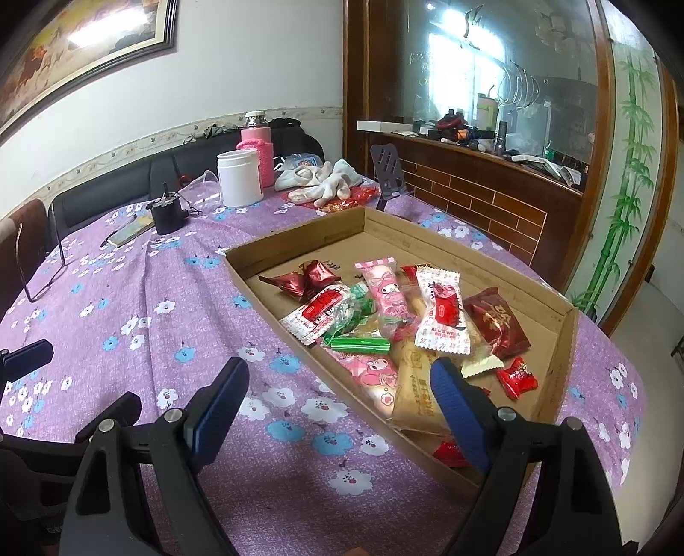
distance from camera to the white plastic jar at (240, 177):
43 centimetres
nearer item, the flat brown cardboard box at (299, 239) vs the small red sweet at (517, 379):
the small red sweet
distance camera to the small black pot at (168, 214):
38 centimetres
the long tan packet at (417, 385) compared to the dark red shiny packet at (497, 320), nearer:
the long tan packet
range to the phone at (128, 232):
40 centimetres
